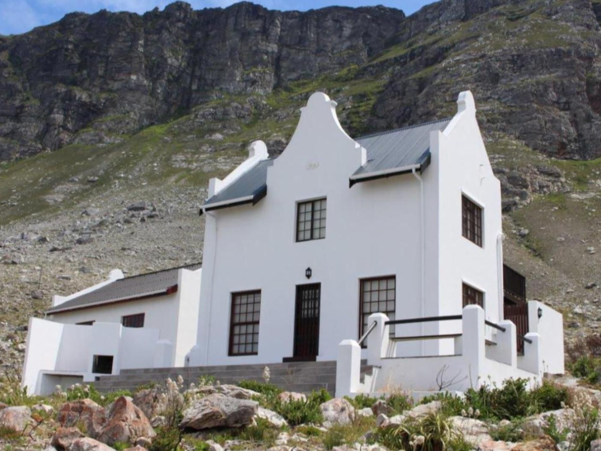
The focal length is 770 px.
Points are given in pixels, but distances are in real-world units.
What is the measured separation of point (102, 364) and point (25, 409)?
46.5ft

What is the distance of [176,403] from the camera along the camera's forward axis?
11.8m

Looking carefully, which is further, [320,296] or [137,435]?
[320,296]

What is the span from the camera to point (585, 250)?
6052 cm

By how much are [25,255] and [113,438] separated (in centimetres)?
5389

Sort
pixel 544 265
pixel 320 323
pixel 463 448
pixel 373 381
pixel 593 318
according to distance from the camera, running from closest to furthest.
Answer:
pixel 463 448, pixel 373 381, pixel 320 323, pixel 593 318, pixel 544 265

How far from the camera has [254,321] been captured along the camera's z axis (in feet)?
76.0

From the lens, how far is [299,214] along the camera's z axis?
23.3 m

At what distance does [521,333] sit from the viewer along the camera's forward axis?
23.4 meters

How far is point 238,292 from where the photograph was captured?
77.7 ft

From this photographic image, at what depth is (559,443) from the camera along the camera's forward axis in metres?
10.7

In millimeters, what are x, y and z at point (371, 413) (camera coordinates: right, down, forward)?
(1263, 3330, 13563)

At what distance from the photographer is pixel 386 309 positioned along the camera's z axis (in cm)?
2054

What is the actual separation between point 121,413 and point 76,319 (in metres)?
22.4

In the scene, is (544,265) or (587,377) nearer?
(587,377)

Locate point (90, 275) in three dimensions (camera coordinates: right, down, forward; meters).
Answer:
(-14.47, 3.43, 53.29)

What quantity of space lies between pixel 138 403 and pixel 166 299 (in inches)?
642

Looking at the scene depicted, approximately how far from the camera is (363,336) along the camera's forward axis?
18.3 metres

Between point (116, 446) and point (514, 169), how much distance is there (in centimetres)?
7049

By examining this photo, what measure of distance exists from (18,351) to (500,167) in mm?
53507

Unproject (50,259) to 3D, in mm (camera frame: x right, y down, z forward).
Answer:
(-19043, 2594, 58975)

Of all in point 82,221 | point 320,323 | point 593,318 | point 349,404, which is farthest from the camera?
point 82,221

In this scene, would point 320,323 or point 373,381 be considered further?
point 320,323
